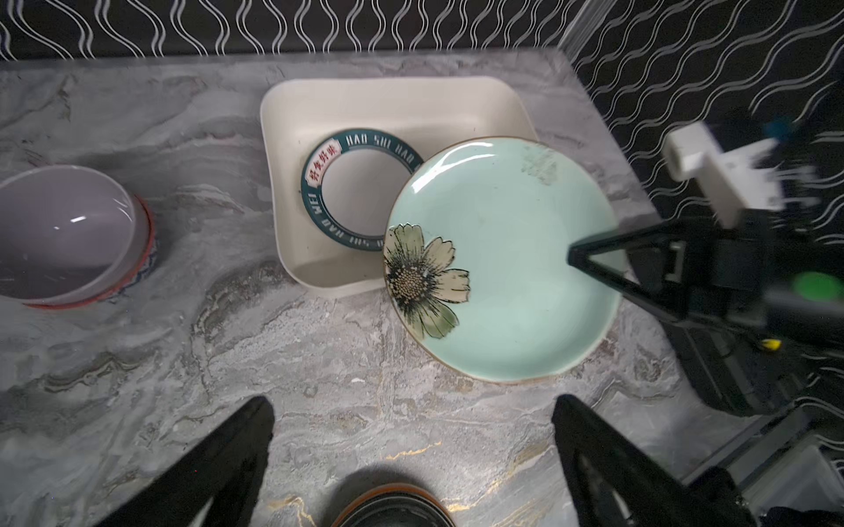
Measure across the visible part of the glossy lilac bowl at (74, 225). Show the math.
Physical size ≈ 11.7 cm
Opposite edges: (75, 166), (75, 304)
Size in the image = 304 - 166 = 138 px
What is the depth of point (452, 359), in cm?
23.6
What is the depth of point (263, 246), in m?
0.364
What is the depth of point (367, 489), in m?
0.305
